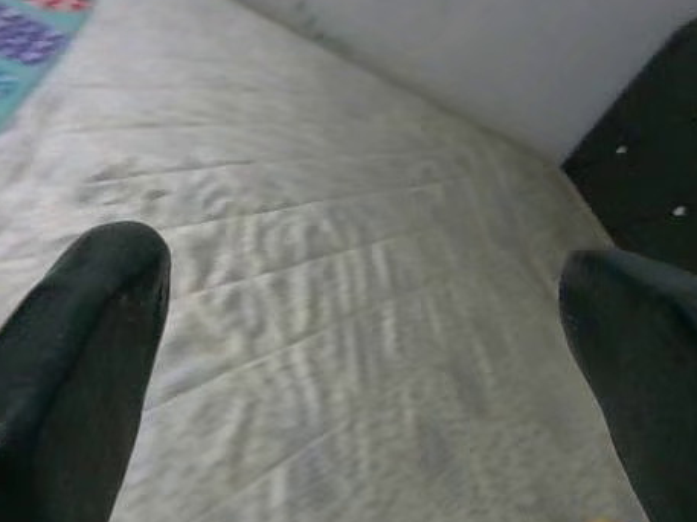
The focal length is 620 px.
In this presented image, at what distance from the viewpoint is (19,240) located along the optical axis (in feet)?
1.887

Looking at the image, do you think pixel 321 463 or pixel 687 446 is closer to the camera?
pixel 687 446

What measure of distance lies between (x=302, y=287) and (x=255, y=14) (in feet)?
2.920

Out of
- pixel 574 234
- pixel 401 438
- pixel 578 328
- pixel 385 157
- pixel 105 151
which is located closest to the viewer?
pixel 578 328

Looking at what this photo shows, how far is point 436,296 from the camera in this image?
89.3 centimetres

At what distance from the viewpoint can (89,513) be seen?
7.3 cm

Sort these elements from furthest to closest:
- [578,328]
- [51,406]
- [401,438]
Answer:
1. [401,438]
2. [578,328]
3. [51,406]

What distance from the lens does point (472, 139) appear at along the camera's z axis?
1520mm

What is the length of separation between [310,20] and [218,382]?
1108mm

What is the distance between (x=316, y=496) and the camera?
545 mm

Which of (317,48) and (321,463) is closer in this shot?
(321,463)

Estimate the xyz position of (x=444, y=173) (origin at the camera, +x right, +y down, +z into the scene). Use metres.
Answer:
(0.197, -0.182, 1.268)

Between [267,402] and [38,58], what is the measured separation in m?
0.571

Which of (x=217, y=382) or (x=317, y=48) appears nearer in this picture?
(x=217, y=382)

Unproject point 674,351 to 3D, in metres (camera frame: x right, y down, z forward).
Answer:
(0.038, 0.011, 0.075)

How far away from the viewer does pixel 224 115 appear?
96.0 centimetres

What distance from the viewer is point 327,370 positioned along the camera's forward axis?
66.4cm

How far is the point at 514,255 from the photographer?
1148 millimetres

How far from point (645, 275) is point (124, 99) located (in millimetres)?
868

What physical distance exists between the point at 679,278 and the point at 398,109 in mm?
1374

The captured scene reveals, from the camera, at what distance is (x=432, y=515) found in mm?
598

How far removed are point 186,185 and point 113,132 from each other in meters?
0.118

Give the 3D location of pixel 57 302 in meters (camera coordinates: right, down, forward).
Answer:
(-0.034, 0.005, 0.071)
